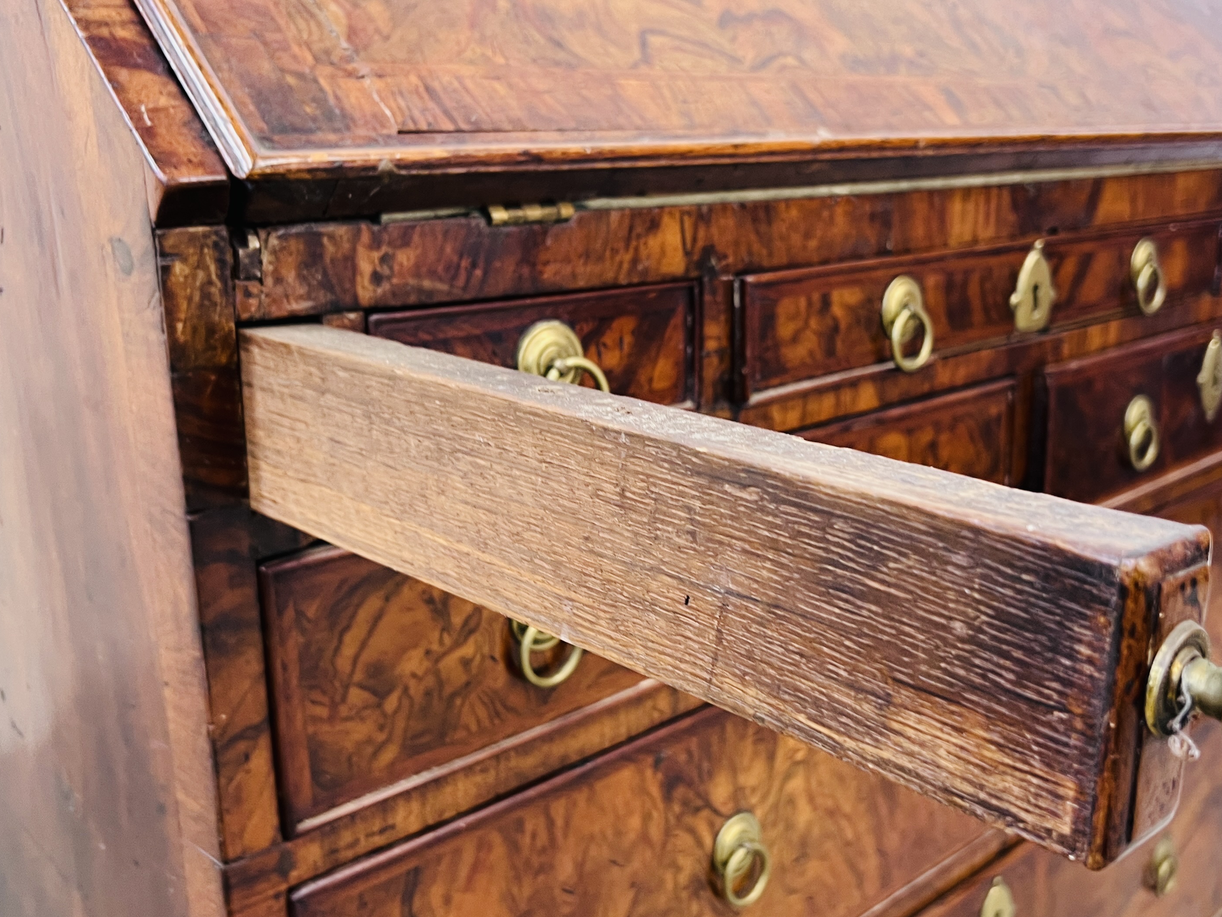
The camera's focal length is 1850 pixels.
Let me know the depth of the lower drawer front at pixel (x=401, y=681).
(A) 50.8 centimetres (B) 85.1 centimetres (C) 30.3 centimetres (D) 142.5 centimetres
(B) 85.1 centimetres
